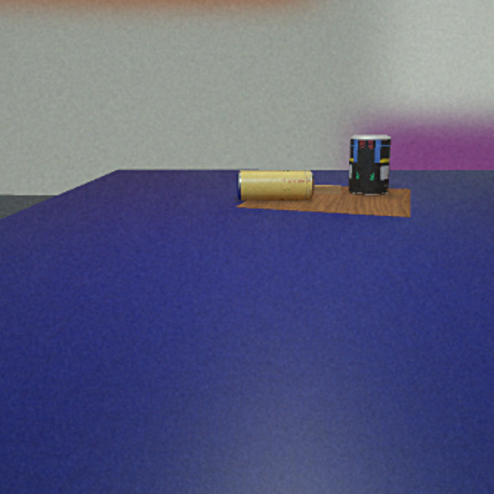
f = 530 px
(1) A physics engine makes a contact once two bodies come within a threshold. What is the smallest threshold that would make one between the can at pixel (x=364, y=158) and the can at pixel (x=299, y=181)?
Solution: About 91 mm
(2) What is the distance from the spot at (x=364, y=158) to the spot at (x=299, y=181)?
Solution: About 145 mm
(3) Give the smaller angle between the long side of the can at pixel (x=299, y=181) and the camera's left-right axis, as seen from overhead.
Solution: About 3°
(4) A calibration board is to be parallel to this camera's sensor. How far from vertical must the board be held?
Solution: About 15°
